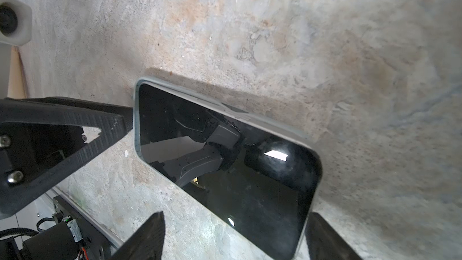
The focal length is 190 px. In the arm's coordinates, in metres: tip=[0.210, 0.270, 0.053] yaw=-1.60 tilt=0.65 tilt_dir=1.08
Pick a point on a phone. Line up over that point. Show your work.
Phone: at (227, 167)
Spot straight below the gripper: (256, 194)
Error right in the image ≈ -0.022 m
Error up in the image ≈ 0.011 m
Image right, in the arm's axes = (cos(yaw), sin(yaw)) = (cos(-1.60), sin(-1.60)) = (-0.029, -1.000)
Image up, in the arm's axes = (-sin(yaw), cos(yaw)) = (1.000, -0.029)
Move = error right × image right + error up × image up = -0.022 × (-0.029, -1.000) + 0.011 × (1.000, -0.029) = (0.012, 0.022) m
Target = tip + move = (0.210, 0.270) + (0.012, 0.022) = (0.222, 0.292) m
Distance to move = √(0.012² + 0.022²) = 0.025 m
Already lined up (within 0.02 m)? 0.025 ≥ 0.02, so no
